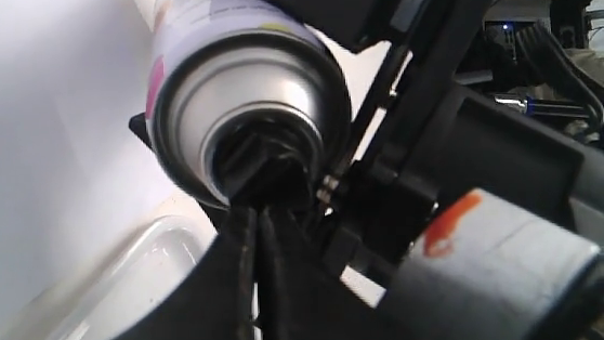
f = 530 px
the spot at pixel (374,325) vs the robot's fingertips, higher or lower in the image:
Lower.
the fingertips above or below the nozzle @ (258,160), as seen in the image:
Below.
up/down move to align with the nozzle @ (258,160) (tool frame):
Up 0.9 in.
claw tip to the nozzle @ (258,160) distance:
0.9 in.
